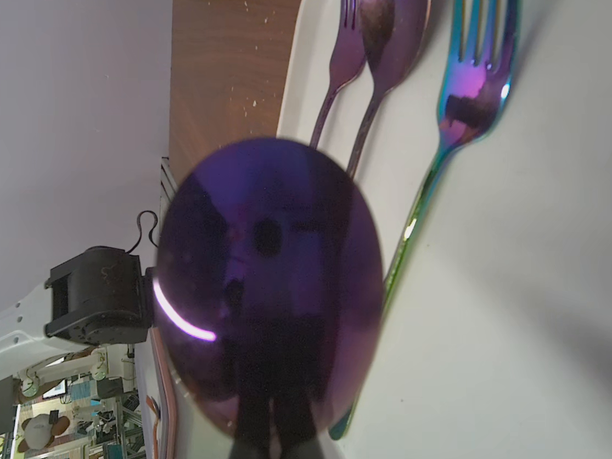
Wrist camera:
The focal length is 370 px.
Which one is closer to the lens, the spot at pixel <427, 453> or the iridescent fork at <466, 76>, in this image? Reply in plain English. In the comparison between the spot at pixel <427, 453> and the iridescent fork at <466, 76>, the closer to the camera is the iridescent fork at <466, 76>.
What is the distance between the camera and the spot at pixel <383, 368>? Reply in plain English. The depth at the spot at pixel <383, 368> is 16.2cm.
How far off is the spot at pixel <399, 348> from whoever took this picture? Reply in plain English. Along the camera's viewing axis, the spot at pixel <399, 348> is 15.3cm out.
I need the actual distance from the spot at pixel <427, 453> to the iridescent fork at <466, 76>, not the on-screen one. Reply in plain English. From the spot at pixel <427, 453> to the iridescent fork at <466, 76> it is 12.4cm.
